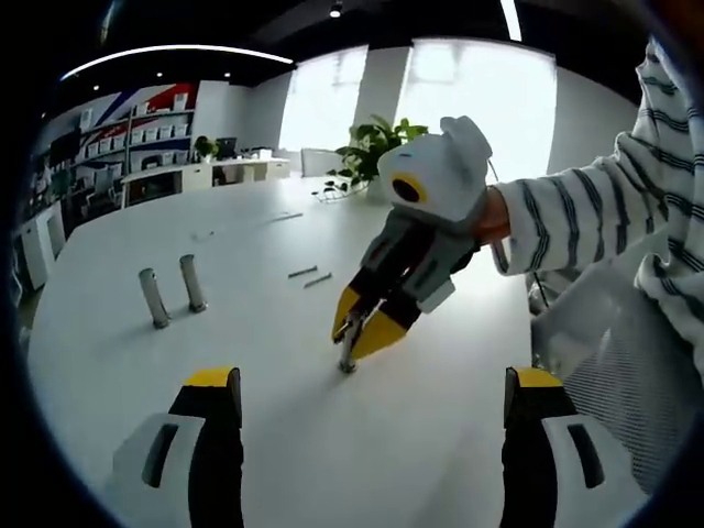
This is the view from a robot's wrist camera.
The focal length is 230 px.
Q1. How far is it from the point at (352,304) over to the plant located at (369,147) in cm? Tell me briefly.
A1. Around 79.6 cm, point to point.

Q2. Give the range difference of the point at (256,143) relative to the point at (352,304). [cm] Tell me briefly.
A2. Around 382.8 cm deeper.

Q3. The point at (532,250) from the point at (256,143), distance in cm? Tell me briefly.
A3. ~531.4 cm

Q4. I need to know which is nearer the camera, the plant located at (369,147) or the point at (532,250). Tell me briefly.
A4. The point at (532,250).

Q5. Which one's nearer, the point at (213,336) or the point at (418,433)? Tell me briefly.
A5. I'd say the point at (418,433).

